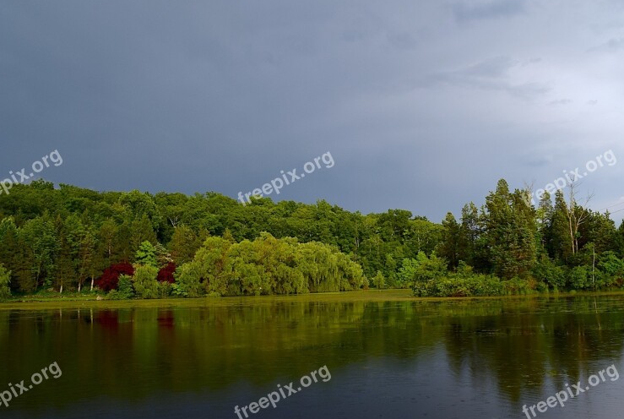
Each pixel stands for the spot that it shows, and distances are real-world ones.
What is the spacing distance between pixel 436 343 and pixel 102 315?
2633 centimetres

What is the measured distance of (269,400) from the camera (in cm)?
1221

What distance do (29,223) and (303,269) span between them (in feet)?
129

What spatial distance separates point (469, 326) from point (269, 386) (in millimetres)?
14110

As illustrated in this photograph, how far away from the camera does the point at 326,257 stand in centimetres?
6846

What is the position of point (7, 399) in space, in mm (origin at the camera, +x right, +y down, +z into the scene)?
(-7283, 4550, 12814)

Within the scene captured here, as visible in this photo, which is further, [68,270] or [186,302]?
[68,270]

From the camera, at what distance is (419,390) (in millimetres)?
12756

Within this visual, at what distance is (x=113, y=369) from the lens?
16.1m

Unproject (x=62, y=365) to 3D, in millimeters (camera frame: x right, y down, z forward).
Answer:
(-7926, 4958, 17082)

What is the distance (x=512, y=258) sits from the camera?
49.6 metres

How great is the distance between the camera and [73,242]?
236ft

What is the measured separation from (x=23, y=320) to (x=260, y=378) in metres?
25.4

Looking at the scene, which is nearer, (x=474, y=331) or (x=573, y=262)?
(x=474, y=331)

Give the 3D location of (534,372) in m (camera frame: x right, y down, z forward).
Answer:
(5.81, 4.28, 14.24)

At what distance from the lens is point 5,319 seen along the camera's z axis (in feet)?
113

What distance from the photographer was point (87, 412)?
449 inches

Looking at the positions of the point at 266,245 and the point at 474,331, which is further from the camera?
the point at 266,245

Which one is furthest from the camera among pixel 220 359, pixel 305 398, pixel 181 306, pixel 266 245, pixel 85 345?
pixel 266 245

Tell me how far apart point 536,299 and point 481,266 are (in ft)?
36.4

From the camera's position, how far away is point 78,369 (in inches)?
642

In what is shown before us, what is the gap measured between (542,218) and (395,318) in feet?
162

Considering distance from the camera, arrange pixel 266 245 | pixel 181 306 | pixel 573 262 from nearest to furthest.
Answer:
pixel 181 306 → pixel 573 262 → pixel 266 245
